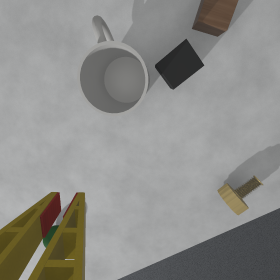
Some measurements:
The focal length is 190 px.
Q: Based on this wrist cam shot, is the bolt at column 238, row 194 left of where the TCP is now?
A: No.
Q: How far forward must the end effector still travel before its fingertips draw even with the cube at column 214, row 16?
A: 16.3 cm.
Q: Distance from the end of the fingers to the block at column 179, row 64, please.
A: 20.2 cm.
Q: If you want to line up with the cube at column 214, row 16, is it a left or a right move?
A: Right.
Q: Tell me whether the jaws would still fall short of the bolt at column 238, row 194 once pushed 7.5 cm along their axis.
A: Yes.
